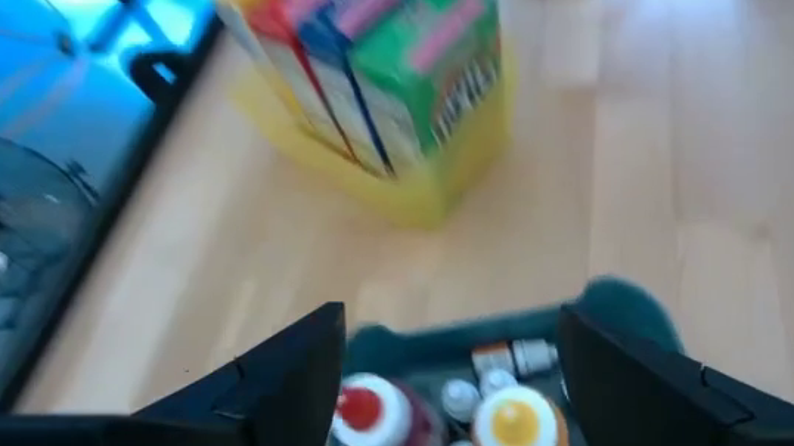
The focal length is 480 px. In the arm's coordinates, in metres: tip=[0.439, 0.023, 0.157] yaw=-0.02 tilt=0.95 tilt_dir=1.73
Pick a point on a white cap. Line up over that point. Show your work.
White cap: pixel (458, 392)
Going straight down, the gripper lands at: (482, 400)
Error right in the picture ≈ -0.015 m
Error up in the picture ≈ 0.019 m
Picture right, in the arm's axes = (cos(yaw), sin(yaw)) = (cos(-0.02), sin(-0.02)) = (1.000, -0.020)
Picture up, in the arm's axes = (-sin(yaw), cos(yaw)) = (0.020, 1.000)
Move = error right * picture right + error up * picture up = -0.015 * (1.000, -0.020) + 0.019 * (0.020, 1.000) = (-0.015, 0.019) m
Target = tip + move = (0.439, 0.023) + (-0.015, 0.019) = (0.424, 0.042) m
Distance to move = sqrt((-0.015)^2 + 0.019^2) = 0.024 m
Lined up already (within 0.02 m)? 0.024 >= 0.02, so no
